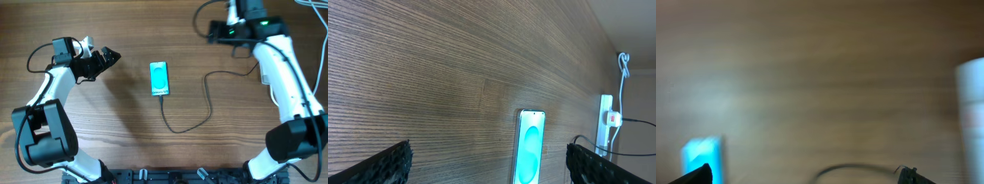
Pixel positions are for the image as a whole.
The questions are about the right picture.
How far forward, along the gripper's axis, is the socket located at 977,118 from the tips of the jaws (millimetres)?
It's 141 millimetres.
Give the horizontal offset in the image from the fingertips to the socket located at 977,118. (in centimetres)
Should be 21.4 centimetres to the right.
